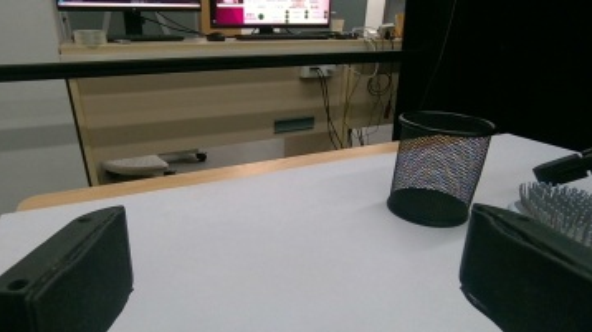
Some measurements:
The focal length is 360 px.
In the real world, how long is the cup at <445, 137> (cm)? Reply in plain English. End to end, the cup at <445, 137> spans about 12.2 cm.
